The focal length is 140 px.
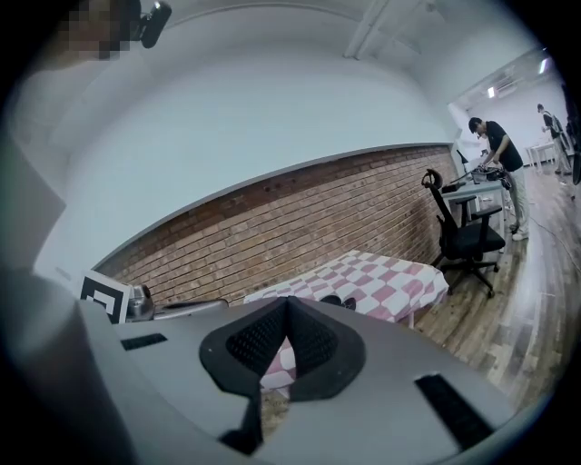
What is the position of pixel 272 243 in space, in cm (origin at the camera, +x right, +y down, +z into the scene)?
(-12.1, 8.7, 88.6)

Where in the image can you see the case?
(337, 301)

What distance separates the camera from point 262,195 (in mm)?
881

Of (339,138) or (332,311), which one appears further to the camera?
(339,138)

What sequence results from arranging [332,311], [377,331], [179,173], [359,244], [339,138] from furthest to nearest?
1. [359,244]
2. [339,138]
3. [179,173]
4. [332,311]
5. [377,331]

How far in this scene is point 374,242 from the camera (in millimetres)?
1002

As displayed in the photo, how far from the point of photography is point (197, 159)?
688 millimetres

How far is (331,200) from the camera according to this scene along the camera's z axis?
0.951 metres

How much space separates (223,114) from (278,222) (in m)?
0.830

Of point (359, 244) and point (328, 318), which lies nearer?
point (328, 318)

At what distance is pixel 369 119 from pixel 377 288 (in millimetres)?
1270

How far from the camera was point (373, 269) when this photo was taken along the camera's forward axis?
23.46 inches

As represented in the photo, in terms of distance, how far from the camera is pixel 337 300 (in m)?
0.475

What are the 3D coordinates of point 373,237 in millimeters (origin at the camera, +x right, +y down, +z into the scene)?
(655, 56, 1000)

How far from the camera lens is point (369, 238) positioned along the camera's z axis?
0.995 meters

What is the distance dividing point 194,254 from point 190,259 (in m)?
0.050

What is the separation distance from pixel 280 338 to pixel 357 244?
1017mm

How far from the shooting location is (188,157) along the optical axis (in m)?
0.677
